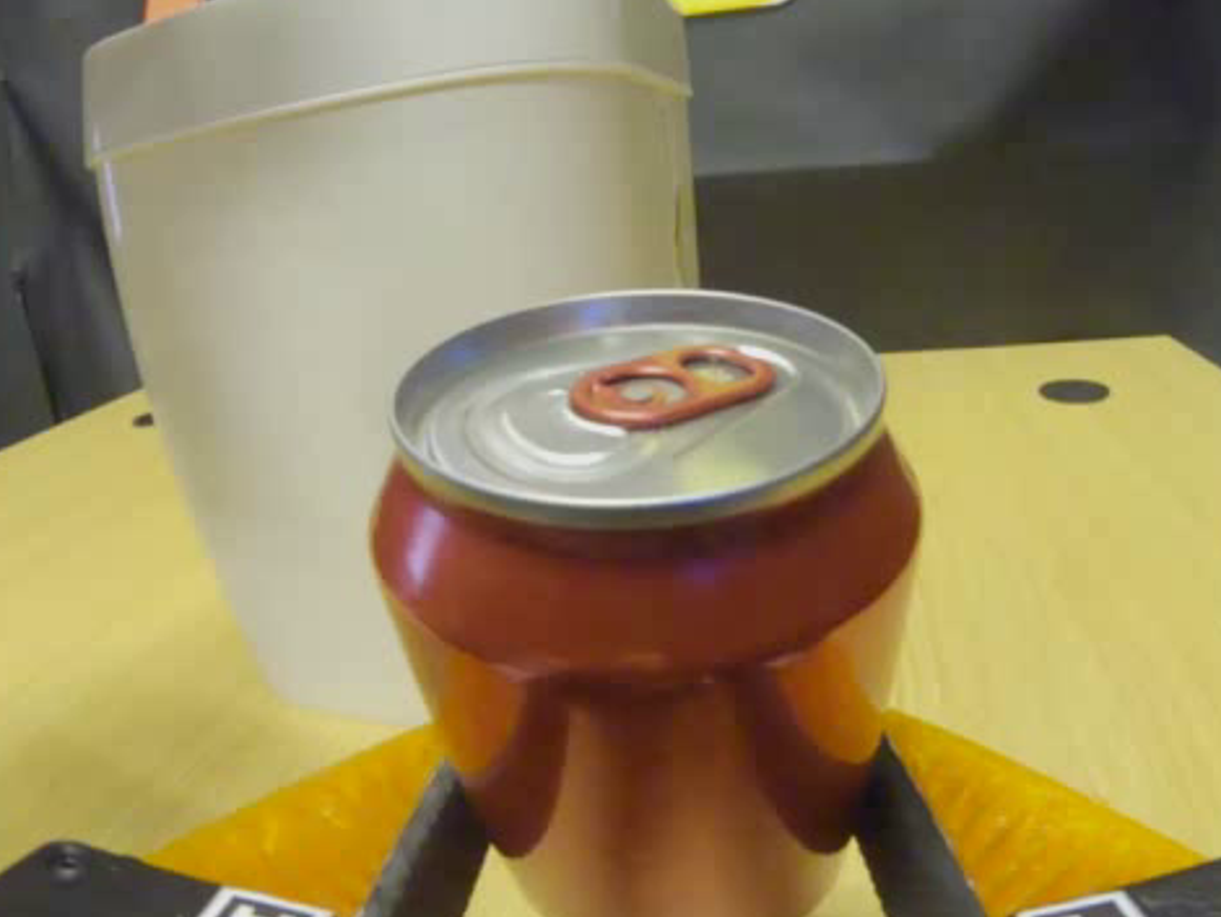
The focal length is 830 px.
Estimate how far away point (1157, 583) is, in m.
0.319
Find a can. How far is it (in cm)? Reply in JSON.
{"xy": [642, 515], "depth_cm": 7.4}
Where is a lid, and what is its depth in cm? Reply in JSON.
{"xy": [632, 403], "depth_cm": 9.0}
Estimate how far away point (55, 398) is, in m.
0.963
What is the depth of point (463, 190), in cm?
22.1
